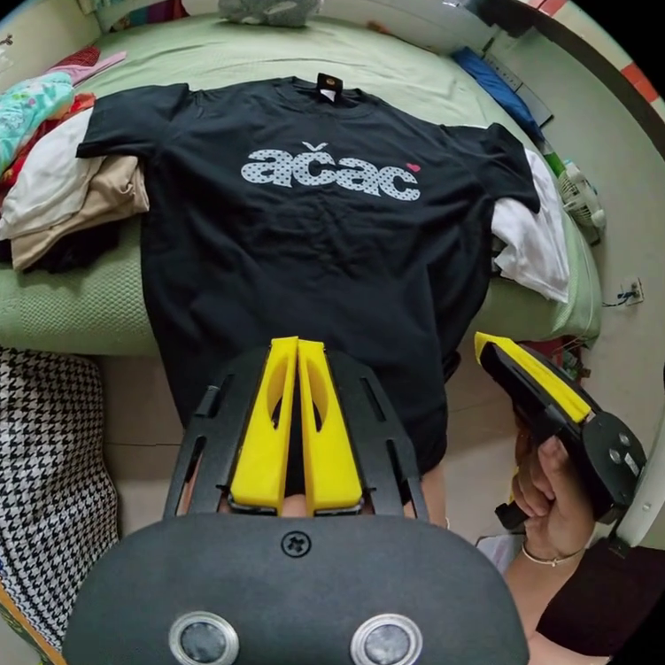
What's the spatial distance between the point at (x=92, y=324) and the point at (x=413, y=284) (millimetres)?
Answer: roughly 525 millimetres
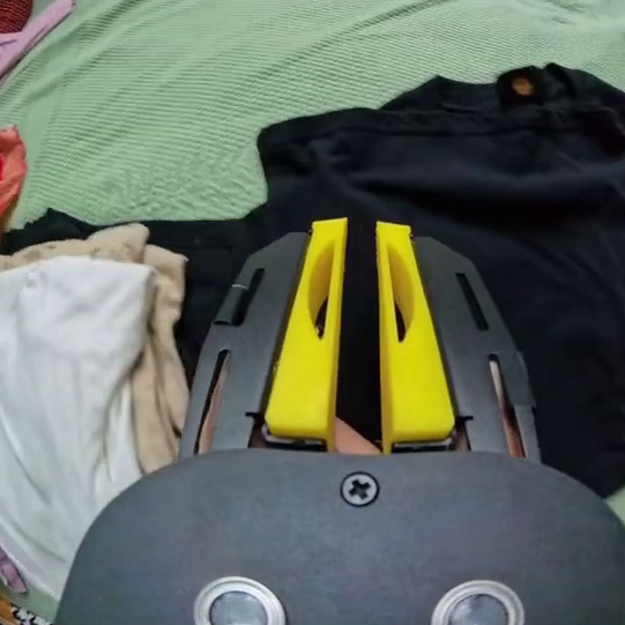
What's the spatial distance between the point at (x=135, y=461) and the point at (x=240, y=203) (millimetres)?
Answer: roughly 209 millimetres
